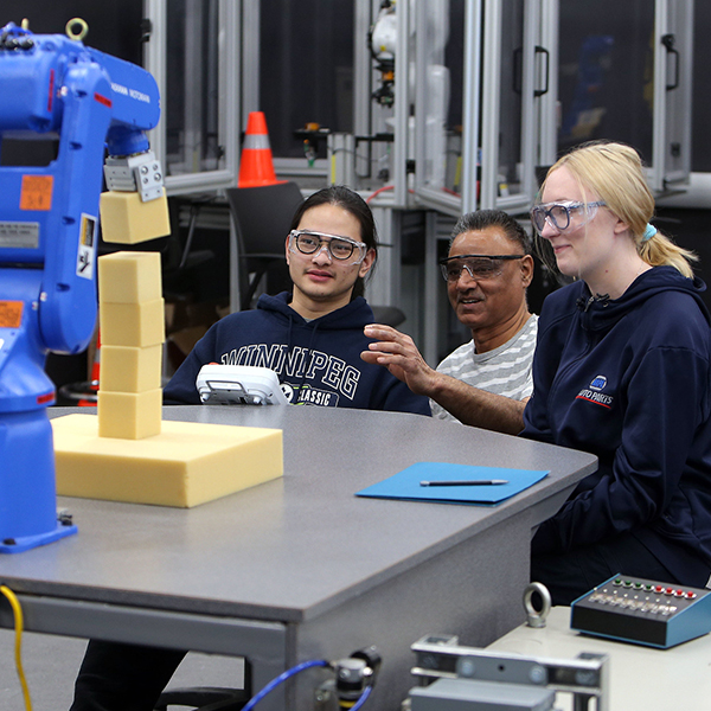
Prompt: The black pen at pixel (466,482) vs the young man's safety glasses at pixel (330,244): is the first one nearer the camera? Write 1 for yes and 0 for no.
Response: 1

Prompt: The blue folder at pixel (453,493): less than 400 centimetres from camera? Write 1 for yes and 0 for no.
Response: 1

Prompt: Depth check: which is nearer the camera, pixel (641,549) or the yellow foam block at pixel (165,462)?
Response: the yellow foam block at pixel (165,462)

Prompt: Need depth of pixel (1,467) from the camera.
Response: 202 centimetres

